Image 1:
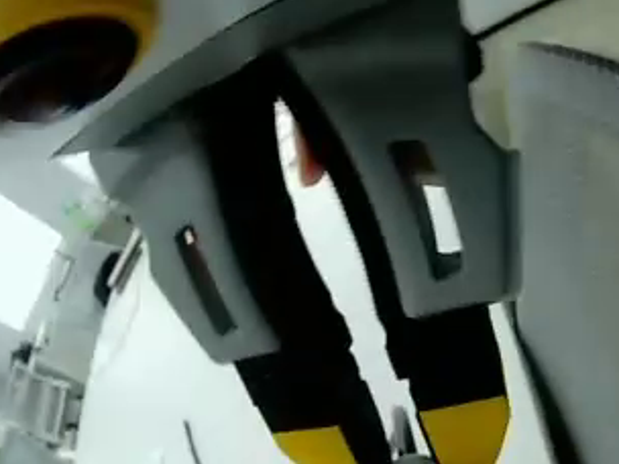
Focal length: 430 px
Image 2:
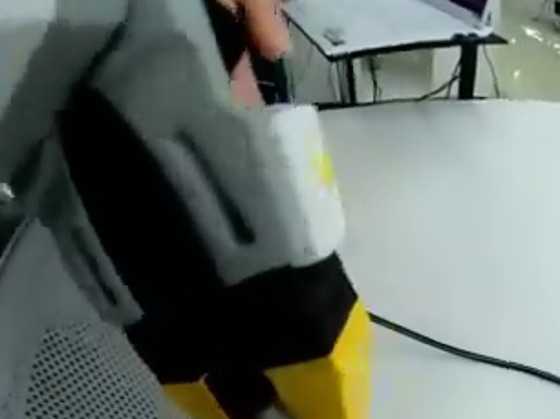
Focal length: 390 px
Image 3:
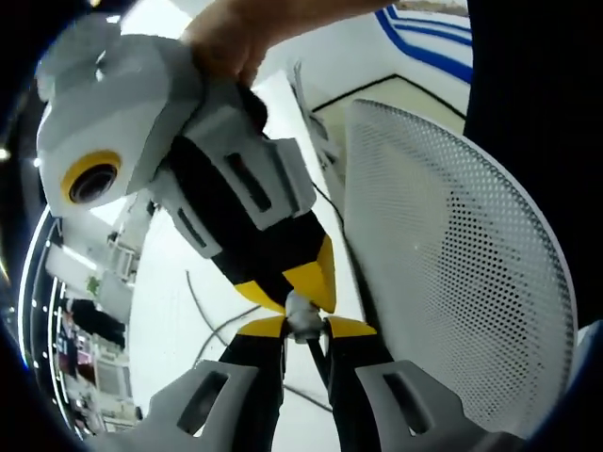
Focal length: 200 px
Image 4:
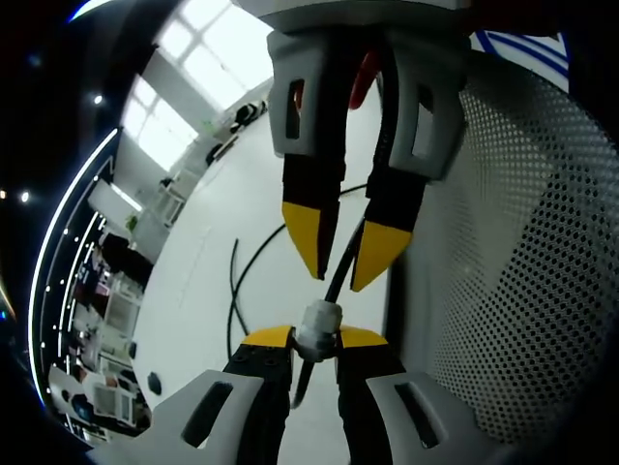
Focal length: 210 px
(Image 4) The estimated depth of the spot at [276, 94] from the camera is 7.3 cm.
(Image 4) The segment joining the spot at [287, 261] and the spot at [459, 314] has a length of 27.9 cm.
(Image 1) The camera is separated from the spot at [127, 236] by 159.2 cm.
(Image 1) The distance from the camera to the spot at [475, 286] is 7.3 cm.
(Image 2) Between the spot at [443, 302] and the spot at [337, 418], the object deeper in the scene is the spot at [443, 302].
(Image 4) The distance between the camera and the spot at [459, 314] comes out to 17.4 cm.
